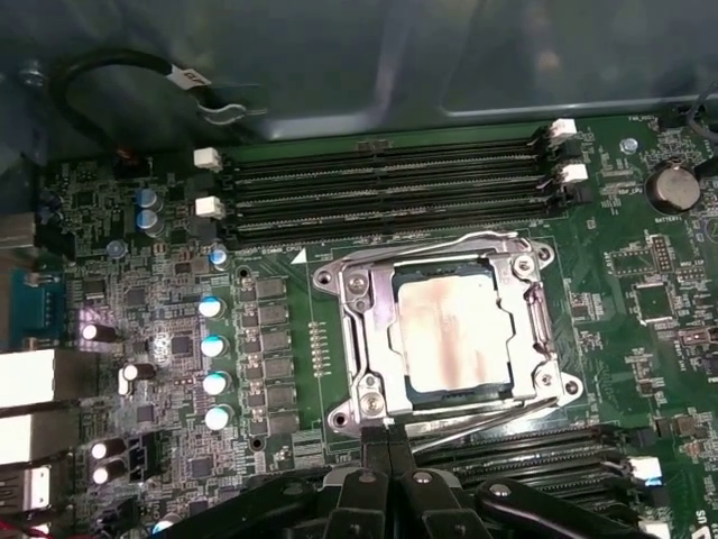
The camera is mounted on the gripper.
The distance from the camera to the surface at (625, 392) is 181 mm.
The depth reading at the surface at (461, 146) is 195 mm.
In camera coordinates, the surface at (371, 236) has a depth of 187 mm.
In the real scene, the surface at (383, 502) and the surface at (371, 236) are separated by 111 mm, point to point.
